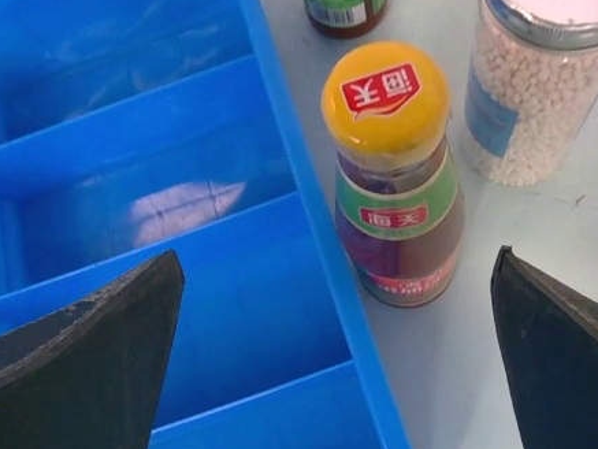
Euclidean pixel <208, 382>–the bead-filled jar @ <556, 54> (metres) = 0.236
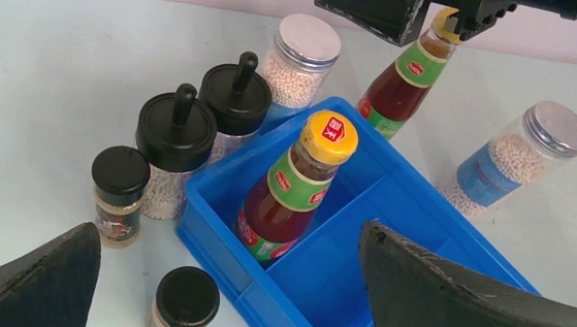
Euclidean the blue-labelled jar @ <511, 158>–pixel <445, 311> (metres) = 0.409
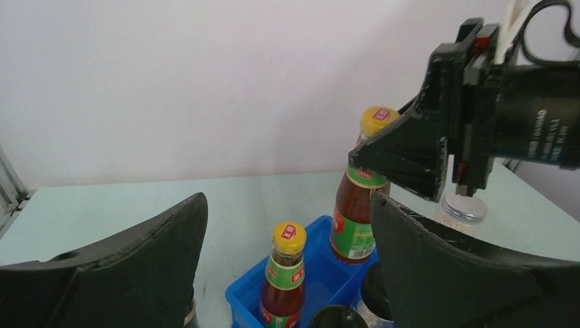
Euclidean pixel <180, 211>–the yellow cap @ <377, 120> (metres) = 0.171
